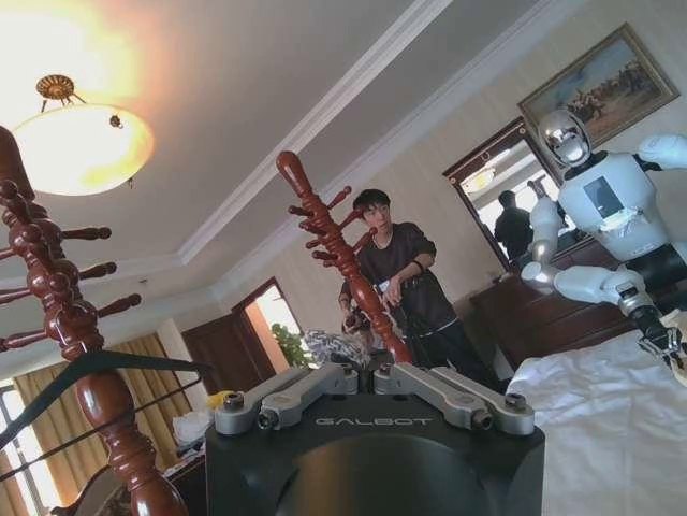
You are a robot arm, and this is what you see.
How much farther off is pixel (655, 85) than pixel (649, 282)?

1.22 m

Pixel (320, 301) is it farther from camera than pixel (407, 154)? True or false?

true

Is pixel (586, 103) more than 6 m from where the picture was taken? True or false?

false

